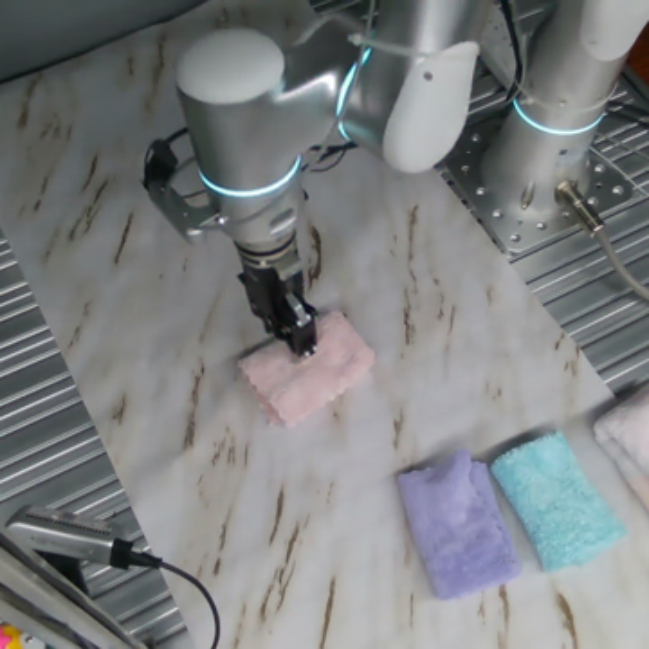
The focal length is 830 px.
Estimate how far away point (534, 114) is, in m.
1.076
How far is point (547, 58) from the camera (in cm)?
100.1
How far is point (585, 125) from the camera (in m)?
1.079
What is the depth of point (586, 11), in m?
0.901
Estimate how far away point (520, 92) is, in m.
1.083
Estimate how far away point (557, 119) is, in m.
1.063
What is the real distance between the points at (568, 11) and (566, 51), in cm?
5.2
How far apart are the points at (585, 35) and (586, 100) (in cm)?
11.0
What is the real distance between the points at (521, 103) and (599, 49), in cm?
14.9
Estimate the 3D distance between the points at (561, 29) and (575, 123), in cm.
14.4
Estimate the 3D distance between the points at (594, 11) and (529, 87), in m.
0.170
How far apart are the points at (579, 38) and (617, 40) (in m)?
0.043
